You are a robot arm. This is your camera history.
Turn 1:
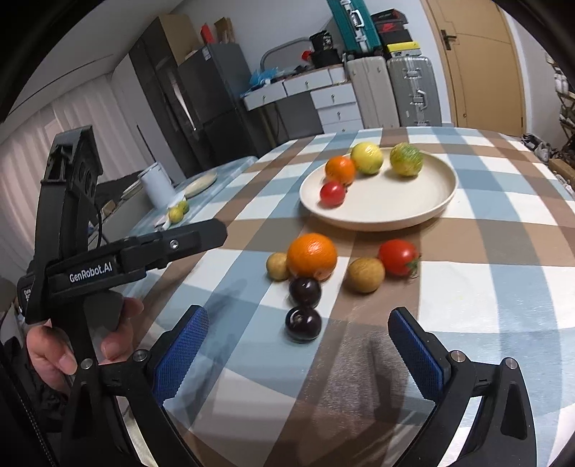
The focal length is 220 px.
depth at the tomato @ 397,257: 6 inches
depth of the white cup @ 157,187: 37 inches
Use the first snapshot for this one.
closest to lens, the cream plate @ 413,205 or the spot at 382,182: the cream plate @ 413,205
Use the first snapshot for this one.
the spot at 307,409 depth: 4 inches
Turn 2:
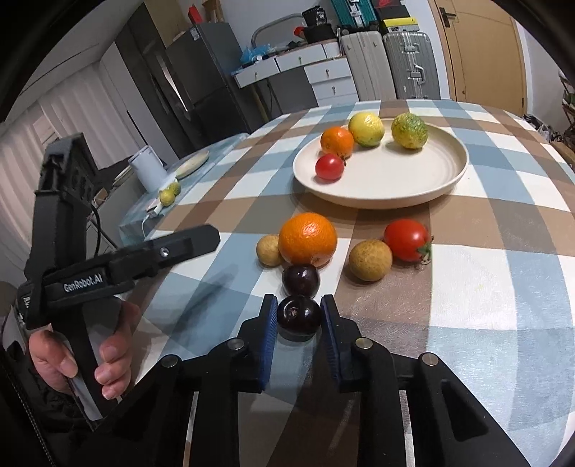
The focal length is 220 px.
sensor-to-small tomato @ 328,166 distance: 8 inches
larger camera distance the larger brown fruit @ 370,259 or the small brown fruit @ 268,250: the small brown fruit
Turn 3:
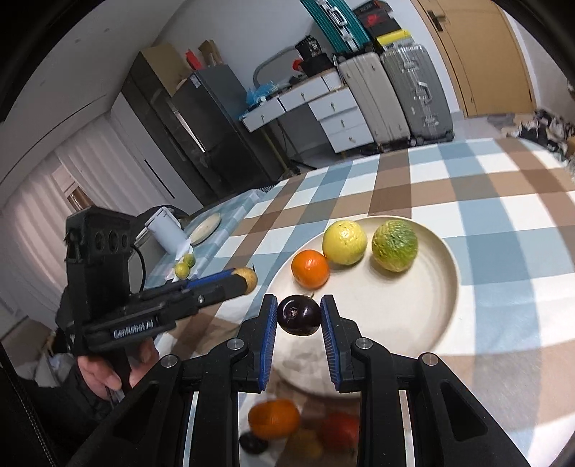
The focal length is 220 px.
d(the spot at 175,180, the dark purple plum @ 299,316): 134 inches
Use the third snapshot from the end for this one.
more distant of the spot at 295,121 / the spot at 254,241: the spot at 295,121
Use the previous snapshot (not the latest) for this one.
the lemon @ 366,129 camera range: 9 inches
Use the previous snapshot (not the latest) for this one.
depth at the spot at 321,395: 4 inches
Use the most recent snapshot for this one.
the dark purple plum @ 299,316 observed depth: 4 inches
